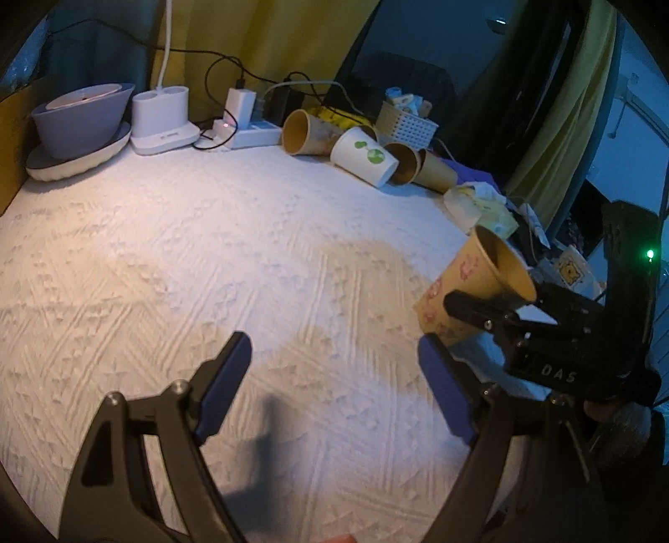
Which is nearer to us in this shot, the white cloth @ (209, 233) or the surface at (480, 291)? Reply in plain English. That would be the surface at (480, 291).
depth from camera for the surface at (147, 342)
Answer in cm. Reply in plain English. 11.5 cm.
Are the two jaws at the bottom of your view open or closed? They are open, with a wide gap between them.
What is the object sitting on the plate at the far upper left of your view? A greyish-purple bowl
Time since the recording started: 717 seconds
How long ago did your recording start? 717 seconds
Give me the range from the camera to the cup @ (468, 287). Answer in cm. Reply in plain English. 14.9 cm.
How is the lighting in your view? Bright on the tabletop, dim in the background
